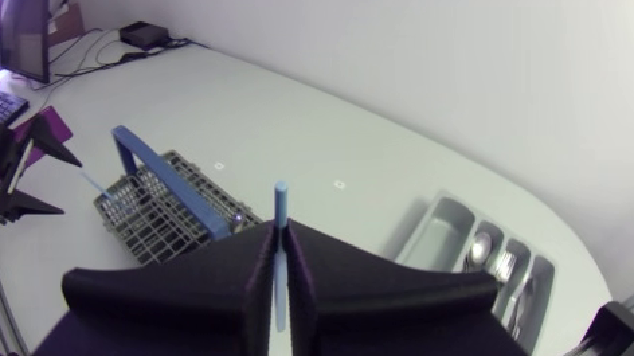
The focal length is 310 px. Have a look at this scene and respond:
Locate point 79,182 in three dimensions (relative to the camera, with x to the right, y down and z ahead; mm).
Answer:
(-481, 21, 490)

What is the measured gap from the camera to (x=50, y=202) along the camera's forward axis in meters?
0.44

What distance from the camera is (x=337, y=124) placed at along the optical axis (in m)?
0.70

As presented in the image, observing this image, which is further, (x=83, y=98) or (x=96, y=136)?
(x=83, y=98)

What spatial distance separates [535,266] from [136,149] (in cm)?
63.2

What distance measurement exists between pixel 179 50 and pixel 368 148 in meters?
0.76

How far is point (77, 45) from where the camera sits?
0.98 metres

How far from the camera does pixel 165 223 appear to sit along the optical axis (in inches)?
13.05

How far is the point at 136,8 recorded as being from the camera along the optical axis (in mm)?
1065

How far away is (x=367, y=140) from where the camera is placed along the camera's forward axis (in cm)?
67.3

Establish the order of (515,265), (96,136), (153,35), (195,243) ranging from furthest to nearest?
(153,35) → (96,136) → (515,265) → (195,243)

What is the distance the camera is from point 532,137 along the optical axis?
55.8 centimetres

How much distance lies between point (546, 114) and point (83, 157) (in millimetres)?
1017

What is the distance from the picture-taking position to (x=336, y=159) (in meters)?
0.62

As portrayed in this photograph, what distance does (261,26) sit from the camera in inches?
30.97

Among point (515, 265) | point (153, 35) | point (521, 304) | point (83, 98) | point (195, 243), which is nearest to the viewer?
point (195, 243)

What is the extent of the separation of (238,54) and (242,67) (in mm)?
86

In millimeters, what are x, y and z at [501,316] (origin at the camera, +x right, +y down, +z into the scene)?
(295, 224, 383)

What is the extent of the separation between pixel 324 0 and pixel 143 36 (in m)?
0.71

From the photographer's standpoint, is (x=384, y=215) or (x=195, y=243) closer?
(x=195, y=243)

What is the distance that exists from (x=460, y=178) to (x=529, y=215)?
19.4 centimetres

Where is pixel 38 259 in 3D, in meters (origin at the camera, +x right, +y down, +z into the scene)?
(-0.480, 0.165, 0.356)

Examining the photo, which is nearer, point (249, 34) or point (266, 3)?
point (266, 3)
